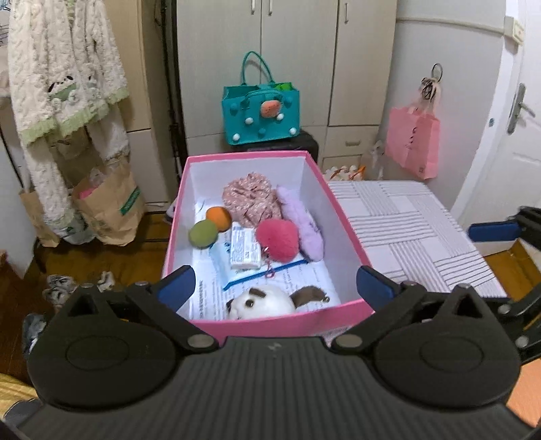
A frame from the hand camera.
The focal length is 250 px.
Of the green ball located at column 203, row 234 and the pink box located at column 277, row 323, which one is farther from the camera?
green ball
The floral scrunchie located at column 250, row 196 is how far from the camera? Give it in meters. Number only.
0.364
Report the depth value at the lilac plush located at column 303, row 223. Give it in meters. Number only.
0.354
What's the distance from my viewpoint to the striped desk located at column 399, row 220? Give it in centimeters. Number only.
44.8
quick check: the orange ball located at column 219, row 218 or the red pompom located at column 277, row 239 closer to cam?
red pompom
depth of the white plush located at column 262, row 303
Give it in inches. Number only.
8.8
